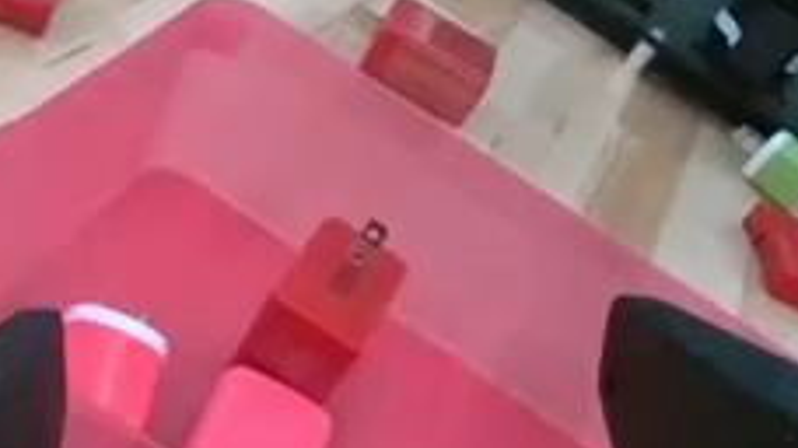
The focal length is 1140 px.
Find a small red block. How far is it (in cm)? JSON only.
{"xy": [257, 442], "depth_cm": 27.2}
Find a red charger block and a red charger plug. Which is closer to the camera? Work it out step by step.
Red charger block: pixel (428, 57), depth ≈ 51.4 cm
Red charger plug: pixel (327, 306), depth ≈ 29.5 cm
Depths: 29.5 < 51.4
Closer: red charger plug
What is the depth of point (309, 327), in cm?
29.2
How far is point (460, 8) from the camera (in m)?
0.635
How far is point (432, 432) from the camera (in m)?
0.355
